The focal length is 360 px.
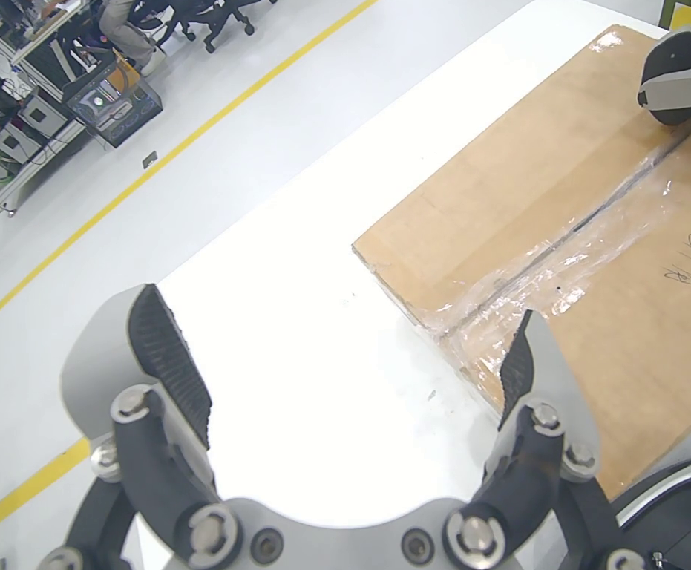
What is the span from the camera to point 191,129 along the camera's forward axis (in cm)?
219.1

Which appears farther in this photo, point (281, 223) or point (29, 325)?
point (29, 325)

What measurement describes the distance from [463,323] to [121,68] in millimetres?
2932

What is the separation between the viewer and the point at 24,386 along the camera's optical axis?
1777mm

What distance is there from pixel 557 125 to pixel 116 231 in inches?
91.22

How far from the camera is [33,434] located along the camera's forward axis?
158.6 centimetres

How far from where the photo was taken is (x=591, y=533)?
6.8 cm

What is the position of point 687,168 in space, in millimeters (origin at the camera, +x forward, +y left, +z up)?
(223, -228, 78)

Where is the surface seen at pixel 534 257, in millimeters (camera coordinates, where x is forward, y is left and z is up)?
(243, -130, 19)

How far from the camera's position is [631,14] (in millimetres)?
1269

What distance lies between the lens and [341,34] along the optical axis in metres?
1.984

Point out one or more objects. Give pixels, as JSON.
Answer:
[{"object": "clear tape", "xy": [553, 257]}]

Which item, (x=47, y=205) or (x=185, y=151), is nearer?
(x=185, y=151)

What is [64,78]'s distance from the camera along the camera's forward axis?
2371mm

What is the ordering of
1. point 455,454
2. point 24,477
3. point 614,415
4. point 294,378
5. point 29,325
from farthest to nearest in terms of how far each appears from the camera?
point 29,325 → point 24,477 → point 294,378 → point 455,454 → point 614,415

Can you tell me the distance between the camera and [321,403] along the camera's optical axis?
1.420 ft

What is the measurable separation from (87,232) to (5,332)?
2.644ft

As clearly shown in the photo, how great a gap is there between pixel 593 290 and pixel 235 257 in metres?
0.522
